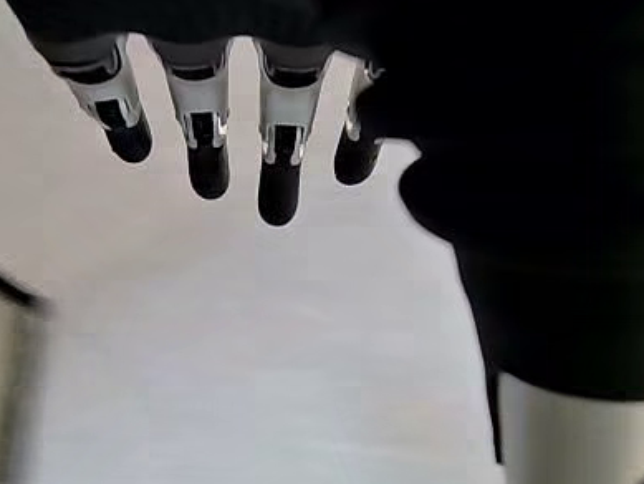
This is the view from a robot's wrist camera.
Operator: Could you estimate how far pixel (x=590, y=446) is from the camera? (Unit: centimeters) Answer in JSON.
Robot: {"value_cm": 7.5}
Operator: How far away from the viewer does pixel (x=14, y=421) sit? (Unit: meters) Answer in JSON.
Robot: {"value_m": 0.755}
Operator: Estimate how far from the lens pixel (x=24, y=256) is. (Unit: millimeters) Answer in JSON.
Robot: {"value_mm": 990}
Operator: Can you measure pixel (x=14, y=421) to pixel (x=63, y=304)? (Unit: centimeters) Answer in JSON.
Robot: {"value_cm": 22.0}
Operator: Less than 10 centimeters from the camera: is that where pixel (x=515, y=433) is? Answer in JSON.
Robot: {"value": true}
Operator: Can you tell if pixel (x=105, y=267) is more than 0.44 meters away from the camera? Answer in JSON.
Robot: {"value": true}
